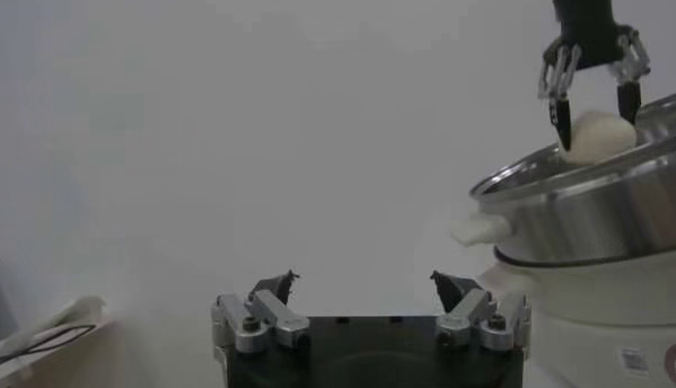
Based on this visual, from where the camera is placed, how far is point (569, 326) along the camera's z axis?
34.3 cm

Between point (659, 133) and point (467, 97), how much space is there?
25.9 centimetres

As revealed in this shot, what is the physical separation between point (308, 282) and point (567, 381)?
412mm

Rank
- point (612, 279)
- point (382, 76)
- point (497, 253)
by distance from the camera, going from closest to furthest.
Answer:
point (612, 279), point (497, 253), point (382, 76)

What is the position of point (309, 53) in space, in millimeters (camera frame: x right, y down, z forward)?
(-47, -232, 615)

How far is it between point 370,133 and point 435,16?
0.691ft

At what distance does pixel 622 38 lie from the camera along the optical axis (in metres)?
0.374

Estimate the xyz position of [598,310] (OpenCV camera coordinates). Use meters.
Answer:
(0.223, 0.100, 0.311)

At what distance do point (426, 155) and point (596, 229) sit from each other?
0.350 meters

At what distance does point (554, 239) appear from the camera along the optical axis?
12.43 inches

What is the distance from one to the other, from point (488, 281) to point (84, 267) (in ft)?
2.304

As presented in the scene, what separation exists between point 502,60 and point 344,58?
254 millimetres

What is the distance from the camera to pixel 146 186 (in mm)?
668

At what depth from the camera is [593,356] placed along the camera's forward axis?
33.3 cm

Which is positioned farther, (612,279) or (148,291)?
(148,291)

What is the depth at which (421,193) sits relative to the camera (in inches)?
24.76

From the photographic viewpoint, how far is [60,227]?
69.1 centimetres

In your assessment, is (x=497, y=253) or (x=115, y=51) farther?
(x=115, y=51)

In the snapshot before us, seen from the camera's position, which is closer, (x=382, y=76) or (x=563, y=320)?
(x=563, y=320)

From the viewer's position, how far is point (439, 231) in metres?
0.641

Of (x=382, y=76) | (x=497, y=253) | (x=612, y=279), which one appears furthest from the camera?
(x=382, y=76)

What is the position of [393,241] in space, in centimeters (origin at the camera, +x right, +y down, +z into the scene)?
(9.7, 8.4, 64.8)

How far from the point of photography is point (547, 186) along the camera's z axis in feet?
1.001
